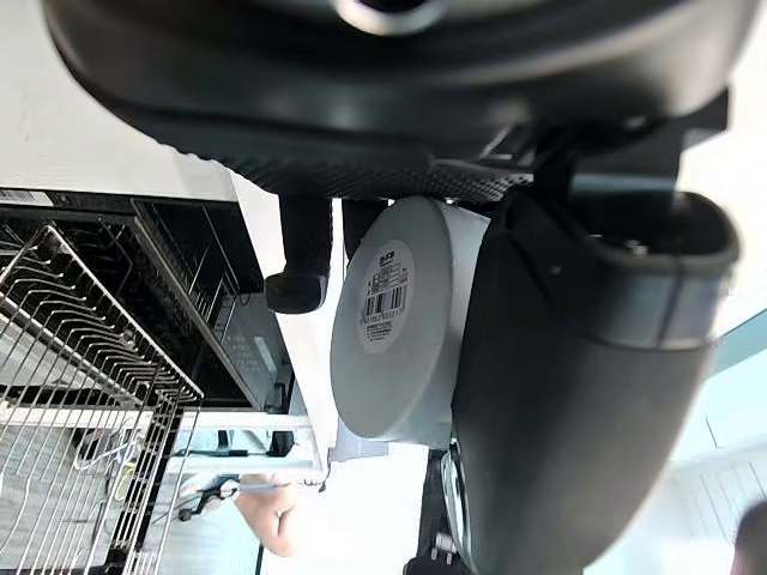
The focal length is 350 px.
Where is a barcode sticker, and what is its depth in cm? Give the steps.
Pixel: (387, 288)
Opposite edges: (373, 353), (398, 240)
Size in pixels = sqrt((398 - 373)^2 + (353 - 240)^2) = 116 px
Physical size ≈ 3.1 cm
Depth = focal length * physical size / size in pixels = 350 * 3.1 / 116 = 9.4 cm
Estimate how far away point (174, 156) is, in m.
0.263
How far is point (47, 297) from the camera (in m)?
0.416
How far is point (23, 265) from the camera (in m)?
0.366
